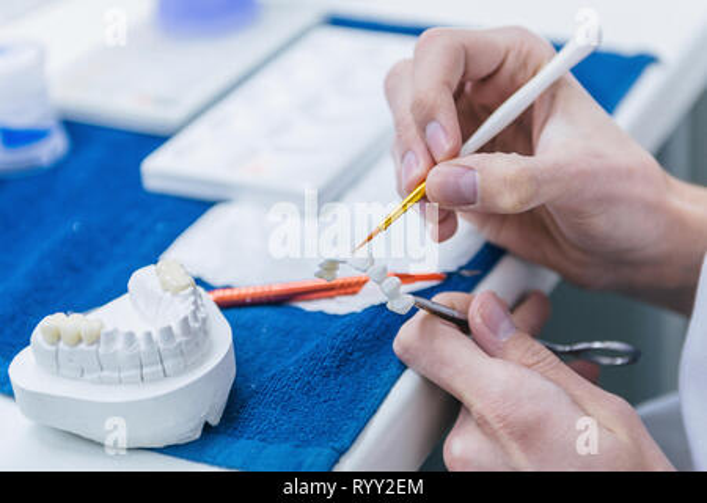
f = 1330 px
Report the depth value at the metal tweezers near (560, 349). [metres]
=> roughly 0.496 m
Judge whether the white gypsum dental model near (131, 363) lies more than 0.6 m away from the camera. Reply YES or NO.
=> NO
1.2 m: is the point at (468, 65) farther than that from the camera? Reply YES or NO.
=> NO
Length of the straight line joining the white gypsum dental model near (131, 363) and the metal tweezers near (560, 349) in metres?
=> roughly 0.165 m
